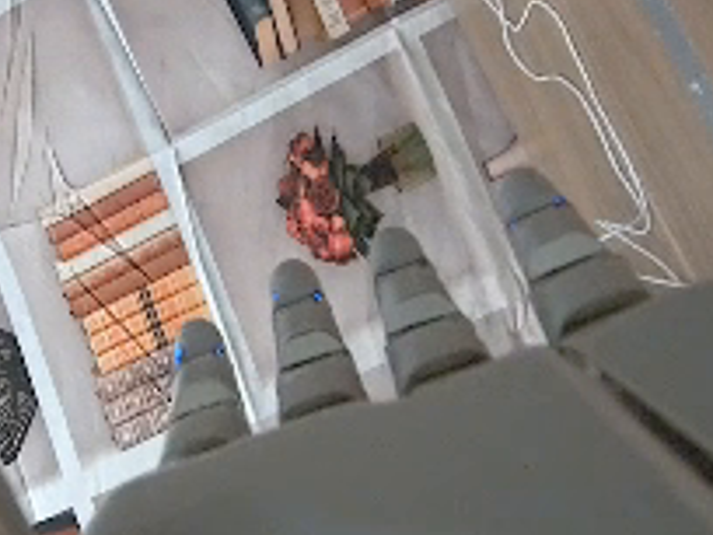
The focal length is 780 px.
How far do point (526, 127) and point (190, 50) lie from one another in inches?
9.71

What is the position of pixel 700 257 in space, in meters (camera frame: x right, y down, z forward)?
(0.148, -0.006, 0.396)

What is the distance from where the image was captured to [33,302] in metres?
0.581

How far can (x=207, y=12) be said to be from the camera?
579mm

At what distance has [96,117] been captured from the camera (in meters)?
0.579

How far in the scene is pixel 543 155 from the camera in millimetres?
541

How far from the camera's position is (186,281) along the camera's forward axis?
1.907ft

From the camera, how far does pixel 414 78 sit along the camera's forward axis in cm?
57.9

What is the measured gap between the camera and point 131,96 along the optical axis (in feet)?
1.901

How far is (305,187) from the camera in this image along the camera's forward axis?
581 mm

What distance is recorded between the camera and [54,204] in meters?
0.580

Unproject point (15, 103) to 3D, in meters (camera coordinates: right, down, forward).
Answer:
(-0.276, -0.122, 0.579)

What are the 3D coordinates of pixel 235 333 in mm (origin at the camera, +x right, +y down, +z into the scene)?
(-94, 45, 581)

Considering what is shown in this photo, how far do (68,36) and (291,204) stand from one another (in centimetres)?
21.9
